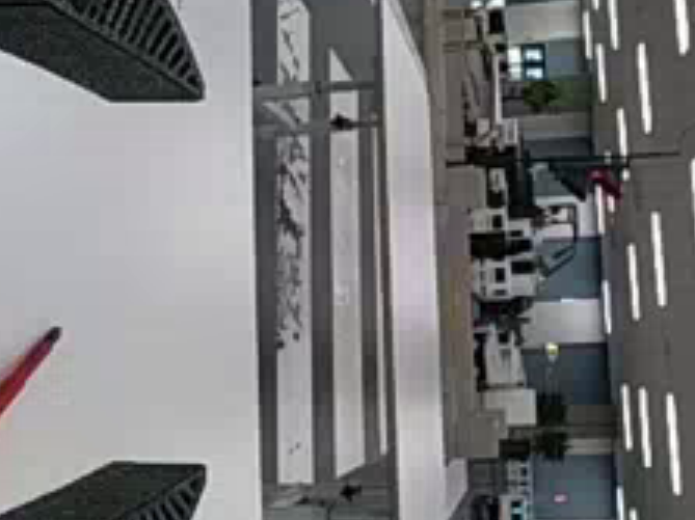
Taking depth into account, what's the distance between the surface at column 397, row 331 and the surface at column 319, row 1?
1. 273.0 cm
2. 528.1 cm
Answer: 1.
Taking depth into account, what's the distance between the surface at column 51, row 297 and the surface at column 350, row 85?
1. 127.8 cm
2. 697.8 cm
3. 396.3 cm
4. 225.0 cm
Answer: 1.
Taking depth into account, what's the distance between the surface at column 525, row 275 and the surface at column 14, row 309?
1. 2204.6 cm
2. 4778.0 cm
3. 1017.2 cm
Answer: 3.
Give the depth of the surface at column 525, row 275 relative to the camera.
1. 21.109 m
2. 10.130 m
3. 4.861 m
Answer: 2.
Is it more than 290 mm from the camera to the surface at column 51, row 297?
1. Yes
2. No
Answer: 1.
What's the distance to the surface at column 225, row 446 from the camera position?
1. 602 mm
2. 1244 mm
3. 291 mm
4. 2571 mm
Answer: 1.
